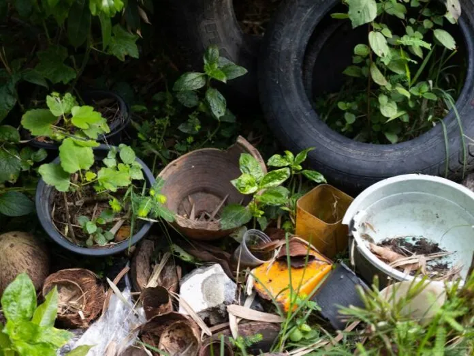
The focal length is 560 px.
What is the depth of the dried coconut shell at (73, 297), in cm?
204.9
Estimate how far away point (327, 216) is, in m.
2.23
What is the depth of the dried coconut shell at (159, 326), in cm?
194.6
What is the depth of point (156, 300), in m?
2.02
